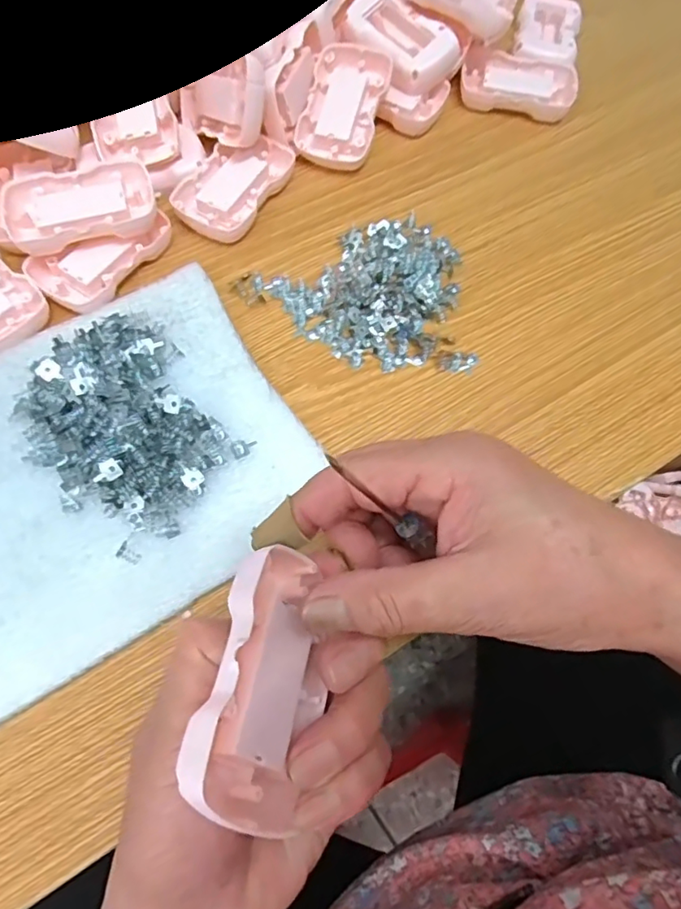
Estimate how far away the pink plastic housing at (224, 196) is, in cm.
37.5
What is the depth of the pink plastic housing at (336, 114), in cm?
39.6
